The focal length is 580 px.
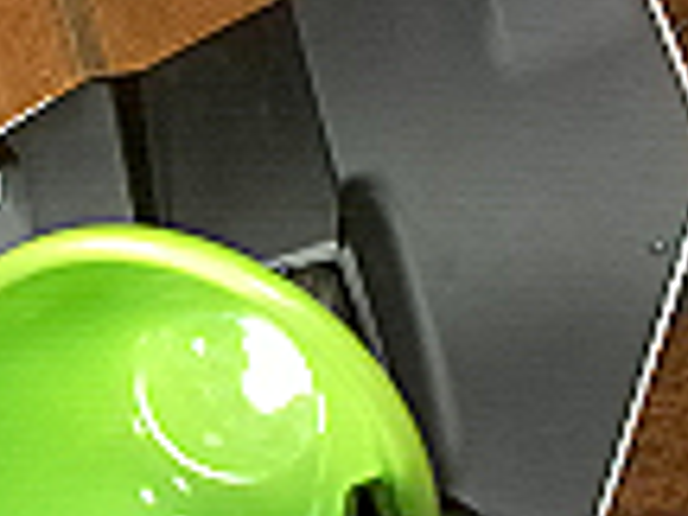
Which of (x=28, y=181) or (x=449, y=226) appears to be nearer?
(x=449, y=226)

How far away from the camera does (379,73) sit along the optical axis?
16.77 inches

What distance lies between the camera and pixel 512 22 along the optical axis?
1.292ft

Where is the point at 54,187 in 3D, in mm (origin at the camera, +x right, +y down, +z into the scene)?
(-283, -69, 547)

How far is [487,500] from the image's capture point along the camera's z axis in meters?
0.38

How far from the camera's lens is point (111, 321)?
5.46 inches

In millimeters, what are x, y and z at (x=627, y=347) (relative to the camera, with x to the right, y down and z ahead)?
(172, 54, 362)

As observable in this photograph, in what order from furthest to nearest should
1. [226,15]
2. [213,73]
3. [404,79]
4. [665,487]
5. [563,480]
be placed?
[226,15] > [665,487] > [213,73] > [404,79] > [563,480]

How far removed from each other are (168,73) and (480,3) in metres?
0.30

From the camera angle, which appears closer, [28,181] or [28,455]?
[28,455]

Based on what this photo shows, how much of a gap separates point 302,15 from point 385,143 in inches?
4.93

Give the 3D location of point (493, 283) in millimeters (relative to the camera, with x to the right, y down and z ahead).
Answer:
(99, 17, 391)

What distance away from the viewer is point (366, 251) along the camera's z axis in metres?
0.42

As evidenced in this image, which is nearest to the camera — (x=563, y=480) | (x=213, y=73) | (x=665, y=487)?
(x=563, y=480)

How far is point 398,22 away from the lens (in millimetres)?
420

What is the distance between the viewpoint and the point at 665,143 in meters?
0.36

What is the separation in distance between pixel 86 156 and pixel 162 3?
36.9 cm

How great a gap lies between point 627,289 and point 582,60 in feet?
0.49

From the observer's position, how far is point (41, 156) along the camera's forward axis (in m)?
0.55

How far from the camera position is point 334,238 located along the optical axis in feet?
1.46

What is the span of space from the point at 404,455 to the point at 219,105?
457mm

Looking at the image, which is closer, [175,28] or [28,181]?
[28,181]

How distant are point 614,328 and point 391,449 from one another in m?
0.30
